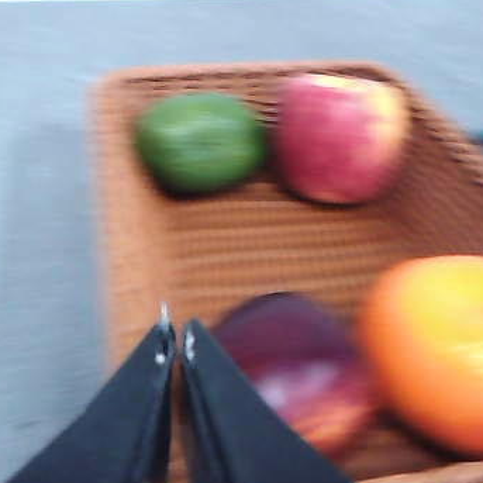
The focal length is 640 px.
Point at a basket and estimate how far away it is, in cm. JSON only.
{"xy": [210, 252], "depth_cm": 34.1}
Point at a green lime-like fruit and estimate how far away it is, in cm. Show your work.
Pixel: (200, 140)
Edges: (140, 152), (264, 131)
Span in pixels = √((264 - 140)² + (152 - 131)²) = 126 px
Real span ≈ 7.2 cm
Depth = focal length · real span / span in pixels = 640 · 7.2 / 126 = 36.6 cm
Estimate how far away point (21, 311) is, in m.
0.318
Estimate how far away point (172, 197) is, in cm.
37.4
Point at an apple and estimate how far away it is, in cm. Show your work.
Pixel: (341, 131)
Edges: (277, 130), (402, 148)
Span in pixels = √((402 - 277)² + (148 - 130)²) = 126 px
Real span ≈ 6.9 cm
Depth = focal length · real span / span in pixels = 640 · 6.9 / 126 = 35.0 cm
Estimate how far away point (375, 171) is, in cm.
34.7
